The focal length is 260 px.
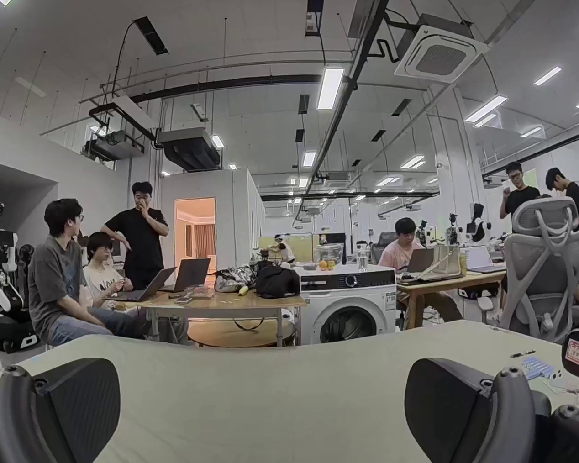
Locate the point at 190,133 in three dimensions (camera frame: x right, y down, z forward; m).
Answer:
(-2.023, -2.055, 4.887)

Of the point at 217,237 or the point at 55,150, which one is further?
the point at 217,237

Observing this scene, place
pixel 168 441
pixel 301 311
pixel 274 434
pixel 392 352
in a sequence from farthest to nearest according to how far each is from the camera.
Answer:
pixel 301 311, pixel 392 352, pixel 274 434, pixel 168 441

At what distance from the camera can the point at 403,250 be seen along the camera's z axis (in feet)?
7.893

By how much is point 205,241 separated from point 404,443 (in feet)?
21.581

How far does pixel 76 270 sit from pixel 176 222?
5.153m

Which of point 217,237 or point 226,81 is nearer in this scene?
point 226,81

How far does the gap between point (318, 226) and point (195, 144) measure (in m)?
4.710

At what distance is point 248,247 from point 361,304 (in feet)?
16.771

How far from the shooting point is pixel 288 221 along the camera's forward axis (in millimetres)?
8473

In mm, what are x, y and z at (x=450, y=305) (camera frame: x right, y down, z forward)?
(1493, 664, 2051)

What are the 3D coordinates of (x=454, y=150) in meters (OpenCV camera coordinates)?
(4.362, -2.083, 5.812)

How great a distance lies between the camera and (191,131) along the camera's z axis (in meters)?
4.904

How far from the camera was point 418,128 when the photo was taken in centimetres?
703.1

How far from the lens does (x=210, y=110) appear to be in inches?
263.48

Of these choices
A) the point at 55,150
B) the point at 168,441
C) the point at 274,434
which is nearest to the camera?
the point at 168,441

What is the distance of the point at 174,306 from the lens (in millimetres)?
1132

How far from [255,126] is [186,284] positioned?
7.024m

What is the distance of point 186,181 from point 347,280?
5.853 m

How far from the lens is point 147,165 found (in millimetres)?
5578

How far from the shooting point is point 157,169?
5907mm

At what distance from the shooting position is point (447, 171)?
19.583 ft
